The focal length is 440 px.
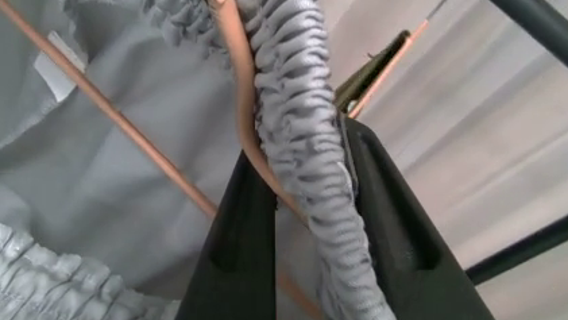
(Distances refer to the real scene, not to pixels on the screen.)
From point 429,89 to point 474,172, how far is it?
0.848 ft

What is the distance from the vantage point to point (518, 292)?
127.0 cm

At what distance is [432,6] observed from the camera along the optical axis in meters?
0.95

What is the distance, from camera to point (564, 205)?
1.09 meters

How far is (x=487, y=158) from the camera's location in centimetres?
110.9

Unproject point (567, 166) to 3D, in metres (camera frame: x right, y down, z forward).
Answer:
(0.680, 0.016, 1.048)

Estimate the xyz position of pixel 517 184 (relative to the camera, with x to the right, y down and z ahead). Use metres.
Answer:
(0.594, 0.062, 1.115)

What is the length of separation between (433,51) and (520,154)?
13.31 inches

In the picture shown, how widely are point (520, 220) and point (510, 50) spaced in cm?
47.1

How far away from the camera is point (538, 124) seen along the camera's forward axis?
102.1 cm

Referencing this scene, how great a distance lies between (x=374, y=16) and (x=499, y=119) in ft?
1.28

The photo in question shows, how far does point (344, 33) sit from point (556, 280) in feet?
2.92

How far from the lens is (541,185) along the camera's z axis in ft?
3.59

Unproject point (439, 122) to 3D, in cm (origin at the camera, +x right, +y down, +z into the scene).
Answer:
(39.0, -9.6, 109.7)

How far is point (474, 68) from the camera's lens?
100.0 centimetres

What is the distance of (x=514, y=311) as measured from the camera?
131.1 cm

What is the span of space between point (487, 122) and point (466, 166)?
0.453ft

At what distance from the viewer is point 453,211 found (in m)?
1.22
